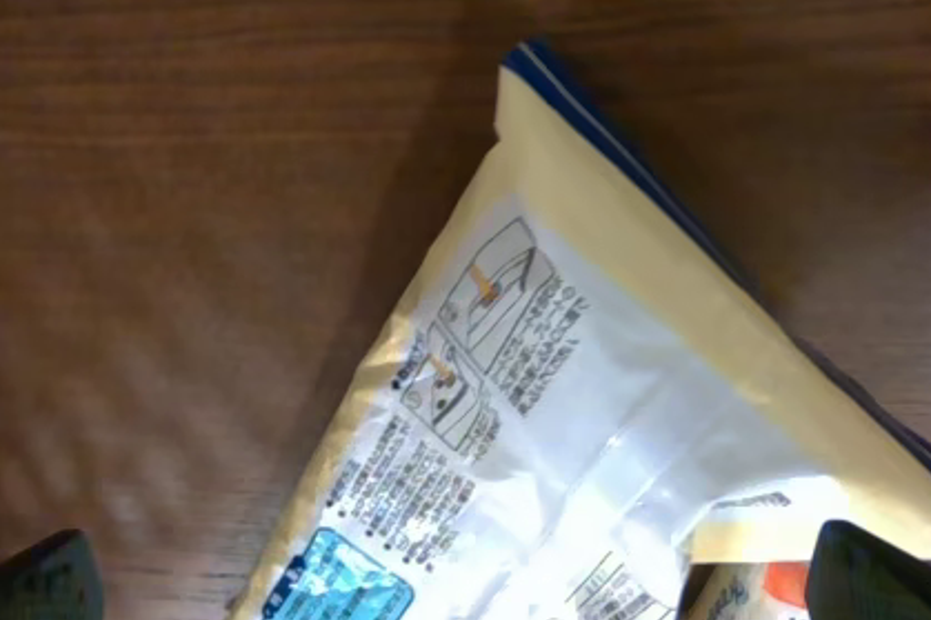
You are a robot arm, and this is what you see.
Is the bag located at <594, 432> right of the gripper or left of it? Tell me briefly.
Right, no doubt.
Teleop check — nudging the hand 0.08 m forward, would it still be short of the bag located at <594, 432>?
No
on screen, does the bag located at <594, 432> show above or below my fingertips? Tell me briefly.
In the camera image, the bag located at <594, 432> is above the fingertips.
